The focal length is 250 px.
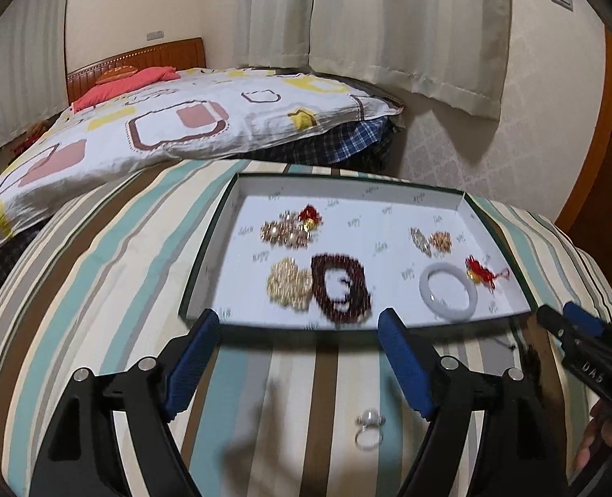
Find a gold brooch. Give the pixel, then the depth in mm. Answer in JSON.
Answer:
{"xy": [285, 231], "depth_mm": 267}

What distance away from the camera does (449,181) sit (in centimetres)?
83.7

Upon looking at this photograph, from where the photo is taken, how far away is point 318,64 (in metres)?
0.945

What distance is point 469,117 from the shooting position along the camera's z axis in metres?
0.646

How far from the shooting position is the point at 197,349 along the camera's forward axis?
0.273 ft

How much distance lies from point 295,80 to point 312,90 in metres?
0.170

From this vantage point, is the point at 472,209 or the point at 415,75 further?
the point at 415,75

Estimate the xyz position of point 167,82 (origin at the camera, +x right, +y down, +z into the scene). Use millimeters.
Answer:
(-964, -1172, 1285)

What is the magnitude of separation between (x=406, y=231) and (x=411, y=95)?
31.06 inches

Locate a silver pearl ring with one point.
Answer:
(368, 428)

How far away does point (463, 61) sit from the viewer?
0.490 metres

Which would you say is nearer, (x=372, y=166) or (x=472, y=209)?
(x=472, y=209)

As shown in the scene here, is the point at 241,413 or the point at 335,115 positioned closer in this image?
the point at 241,413

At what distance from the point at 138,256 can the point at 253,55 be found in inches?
57.53

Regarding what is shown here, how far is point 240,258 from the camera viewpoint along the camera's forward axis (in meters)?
0.246

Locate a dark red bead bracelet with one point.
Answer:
(342, 288)

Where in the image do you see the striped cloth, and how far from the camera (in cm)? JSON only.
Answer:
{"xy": [94, 290], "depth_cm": 19.4}

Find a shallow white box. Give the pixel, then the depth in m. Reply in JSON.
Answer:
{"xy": [258, 184], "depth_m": 0.317}

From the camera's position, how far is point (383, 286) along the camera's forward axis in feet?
0.758

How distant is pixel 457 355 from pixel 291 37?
1350mm

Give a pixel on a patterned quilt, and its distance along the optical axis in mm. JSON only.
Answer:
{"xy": [176, 118], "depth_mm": 519}

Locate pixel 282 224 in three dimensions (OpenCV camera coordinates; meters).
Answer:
(-0.026, -0.026, 0.272)

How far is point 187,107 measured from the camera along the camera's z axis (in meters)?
0.563
